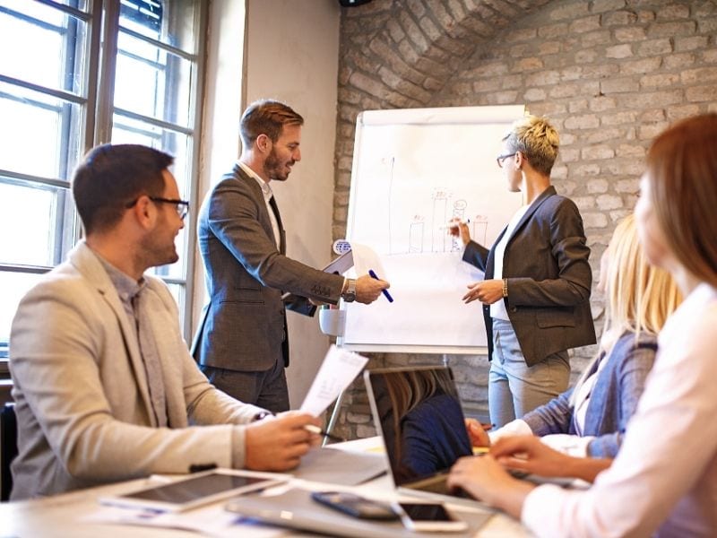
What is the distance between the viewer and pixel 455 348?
373cm

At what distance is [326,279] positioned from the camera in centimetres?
306

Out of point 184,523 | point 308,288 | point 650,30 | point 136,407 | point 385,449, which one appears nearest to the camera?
point 184,523

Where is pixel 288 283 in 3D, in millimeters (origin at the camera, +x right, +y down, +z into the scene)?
(-255, 54, 2939)

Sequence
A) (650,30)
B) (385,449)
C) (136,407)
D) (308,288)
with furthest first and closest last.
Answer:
1. (650,30)
2. (308,288)
3. (136,407)
4. (385,449)

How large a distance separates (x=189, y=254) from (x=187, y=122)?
71 centimetres

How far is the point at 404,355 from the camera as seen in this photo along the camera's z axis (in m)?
4.86

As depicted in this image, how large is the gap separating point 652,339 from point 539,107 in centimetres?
328

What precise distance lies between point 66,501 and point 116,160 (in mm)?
820

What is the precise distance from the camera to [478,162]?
3846 mm

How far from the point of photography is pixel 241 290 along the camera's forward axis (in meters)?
2.99

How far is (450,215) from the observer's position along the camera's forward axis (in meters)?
3.83

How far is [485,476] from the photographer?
127 centimetres

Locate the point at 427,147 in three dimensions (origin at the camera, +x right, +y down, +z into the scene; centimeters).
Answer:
(34, -59, 396)

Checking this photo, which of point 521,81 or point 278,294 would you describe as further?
point 521,81

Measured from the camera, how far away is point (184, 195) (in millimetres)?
4246

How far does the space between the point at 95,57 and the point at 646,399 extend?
3.32m

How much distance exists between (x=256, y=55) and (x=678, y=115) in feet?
7.38

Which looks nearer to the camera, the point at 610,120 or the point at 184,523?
the point at 184,523

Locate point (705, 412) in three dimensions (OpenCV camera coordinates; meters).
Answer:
(0.45, 0.18, 1.04)

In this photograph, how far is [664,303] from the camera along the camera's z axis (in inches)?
62.8

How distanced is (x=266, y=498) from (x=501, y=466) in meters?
0.39

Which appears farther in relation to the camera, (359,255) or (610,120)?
(610,120)
